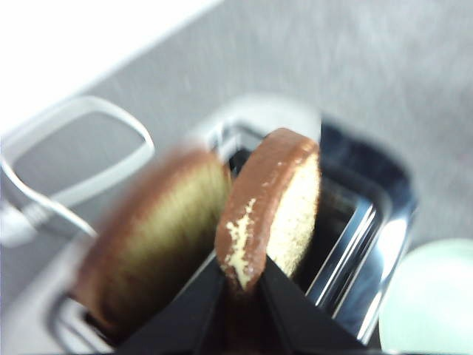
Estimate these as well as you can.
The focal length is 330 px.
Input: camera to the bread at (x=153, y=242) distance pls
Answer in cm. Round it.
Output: 17cm.
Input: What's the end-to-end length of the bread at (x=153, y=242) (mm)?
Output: 102mm.
